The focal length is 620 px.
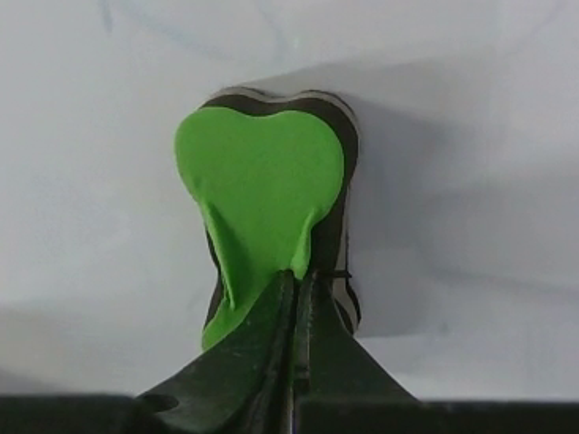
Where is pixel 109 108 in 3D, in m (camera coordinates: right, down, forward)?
(-0.048, -0.029, 0.168)

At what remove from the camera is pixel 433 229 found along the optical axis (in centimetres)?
16.0

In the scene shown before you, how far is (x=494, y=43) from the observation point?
5.19 inches

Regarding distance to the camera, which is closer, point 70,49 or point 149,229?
point 70,49

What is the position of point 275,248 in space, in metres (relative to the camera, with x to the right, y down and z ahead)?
(-0.003, 0.007, 0.139)

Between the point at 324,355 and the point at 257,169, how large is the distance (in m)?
0.05

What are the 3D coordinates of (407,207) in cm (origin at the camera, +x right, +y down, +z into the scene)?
(3.1, -0.2, 15.9)

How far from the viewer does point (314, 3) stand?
0.454 ft

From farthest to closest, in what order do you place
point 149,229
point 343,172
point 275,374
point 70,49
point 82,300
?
point 82,300
point 149,229
point 70,49
point 343,172
point 275,374

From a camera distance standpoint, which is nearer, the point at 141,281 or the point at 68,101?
the point at 68,101

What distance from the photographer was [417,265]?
16.8 centimetres

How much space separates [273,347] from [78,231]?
11.7 cm

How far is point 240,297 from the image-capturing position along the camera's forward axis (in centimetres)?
14.7

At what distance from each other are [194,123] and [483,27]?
6.5cm

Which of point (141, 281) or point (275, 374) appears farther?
point (141, 281)

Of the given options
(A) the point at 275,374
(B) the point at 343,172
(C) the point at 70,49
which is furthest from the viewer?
(C) the point at 70,49

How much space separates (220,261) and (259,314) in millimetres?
32

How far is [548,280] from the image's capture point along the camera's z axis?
0.16m

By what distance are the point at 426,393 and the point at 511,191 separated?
0.248ft

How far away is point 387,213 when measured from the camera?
0.531ft

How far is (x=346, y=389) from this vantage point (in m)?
0.08

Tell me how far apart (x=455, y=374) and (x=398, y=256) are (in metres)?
0.04

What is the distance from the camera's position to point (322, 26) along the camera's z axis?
140mm
